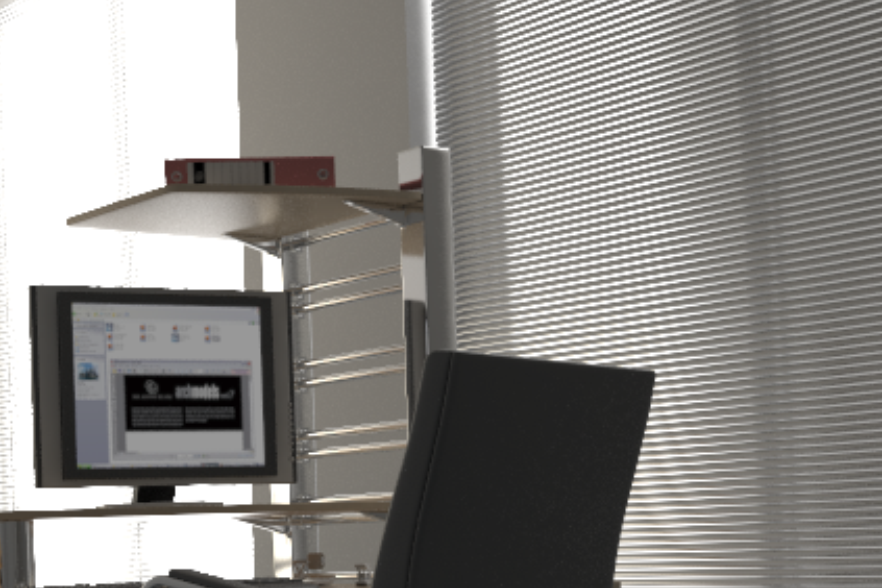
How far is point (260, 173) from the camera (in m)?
3.573
